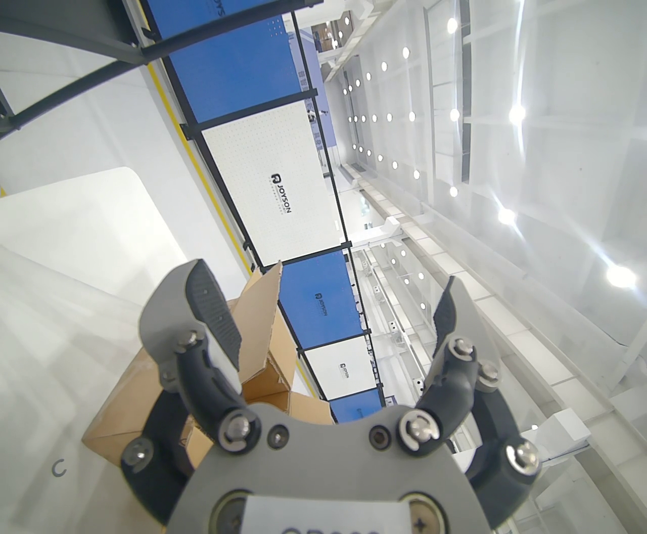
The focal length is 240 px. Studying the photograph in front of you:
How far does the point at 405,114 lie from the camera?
10.463 metres

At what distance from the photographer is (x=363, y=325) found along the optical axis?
11.368ft

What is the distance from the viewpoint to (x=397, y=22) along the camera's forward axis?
9163mm

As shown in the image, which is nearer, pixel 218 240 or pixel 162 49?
pixel 162 49

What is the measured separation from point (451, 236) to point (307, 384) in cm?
868.3

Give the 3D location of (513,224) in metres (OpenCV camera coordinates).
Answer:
(5.957, -1.372, 7.650)

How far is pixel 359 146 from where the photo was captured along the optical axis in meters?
12.747

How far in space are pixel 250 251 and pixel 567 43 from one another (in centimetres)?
820.0

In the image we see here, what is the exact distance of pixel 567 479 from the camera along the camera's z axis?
561.1cm

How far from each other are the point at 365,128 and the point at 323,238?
12.001 m

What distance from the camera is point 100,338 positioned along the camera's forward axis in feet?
1.096

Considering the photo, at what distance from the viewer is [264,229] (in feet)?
8.411

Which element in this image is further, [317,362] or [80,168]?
[317,362]

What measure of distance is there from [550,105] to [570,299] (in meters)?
5.317

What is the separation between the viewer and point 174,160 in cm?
177.9

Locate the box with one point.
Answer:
(263, 343)

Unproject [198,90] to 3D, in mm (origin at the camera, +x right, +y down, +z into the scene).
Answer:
(-1068, -1424, 1868)

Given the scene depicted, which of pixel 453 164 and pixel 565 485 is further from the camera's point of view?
pixel 453 164
